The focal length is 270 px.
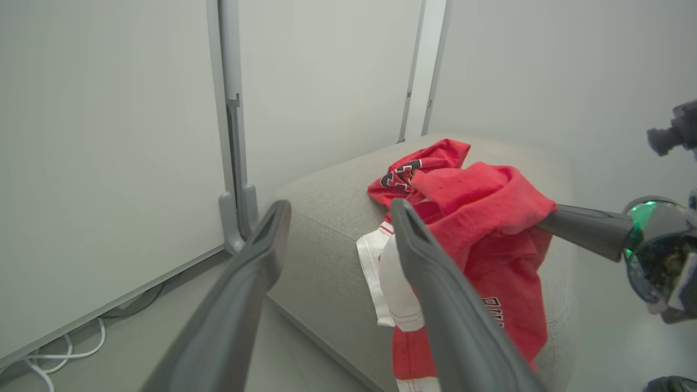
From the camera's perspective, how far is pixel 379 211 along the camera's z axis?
0.46 metres

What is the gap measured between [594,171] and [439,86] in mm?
762

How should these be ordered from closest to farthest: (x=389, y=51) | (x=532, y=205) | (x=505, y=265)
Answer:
(x=532, y=205) < (x=505, y=265) < (x=389, y=51)

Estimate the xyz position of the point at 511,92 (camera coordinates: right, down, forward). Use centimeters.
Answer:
(71.6, -42.2, 115.4)

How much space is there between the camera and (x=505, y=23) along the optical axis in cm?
109.0

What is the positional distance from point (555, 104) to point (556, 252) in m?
0.96

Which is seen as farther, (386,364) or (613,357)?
(613,357)

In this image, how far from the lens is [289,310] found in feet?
1.77

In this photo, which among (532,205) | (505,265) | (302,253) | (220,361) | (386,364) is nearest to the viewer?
(220,361)

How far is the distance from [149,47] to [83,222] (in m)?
0.36

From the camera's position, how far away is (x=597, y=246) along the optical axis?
0.536 ft

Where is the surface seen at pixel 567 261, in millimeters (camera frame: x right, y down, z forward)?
(330, 111, 391)

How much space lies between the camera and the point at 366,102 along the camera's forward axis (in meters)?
1.18

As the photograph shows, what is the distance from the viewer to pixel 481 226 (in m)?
0.15

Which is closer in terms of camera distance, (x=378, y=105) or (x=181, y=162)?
(x=181, y=162)

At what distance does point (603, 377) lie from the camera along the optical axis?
0.55 metres

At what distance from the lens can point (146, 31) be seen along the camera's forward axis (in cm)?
48.5

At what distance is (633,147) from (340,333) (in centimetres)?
125.9

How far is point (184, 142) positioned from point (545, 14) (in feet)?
4.40

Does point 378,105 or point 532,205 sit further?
point 378,105

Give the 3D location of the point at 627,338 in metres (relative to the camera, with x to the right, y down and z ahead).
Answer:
(0.725, 0.395, 0.646)

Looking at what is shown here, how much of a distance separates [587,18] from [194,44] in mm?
1302

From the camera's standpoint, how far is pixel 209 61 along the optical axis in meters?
0.60
